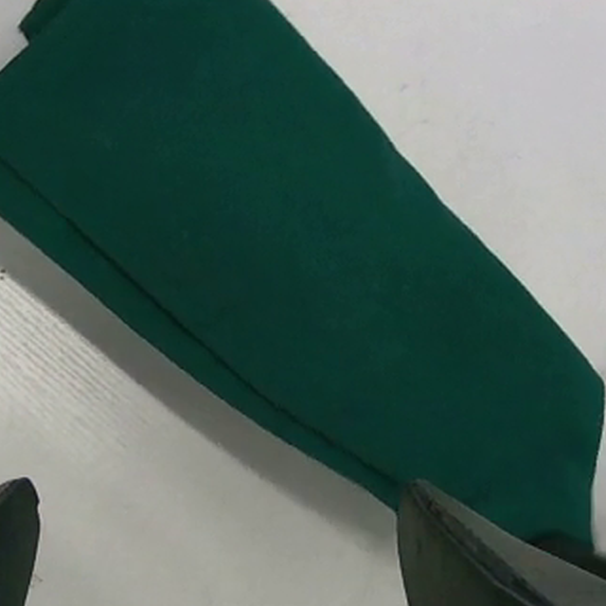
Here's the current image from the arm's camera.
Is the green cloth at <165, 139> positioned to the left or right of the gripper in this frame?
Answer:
left
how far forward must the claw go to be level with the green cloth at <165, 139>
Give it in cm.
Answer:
21
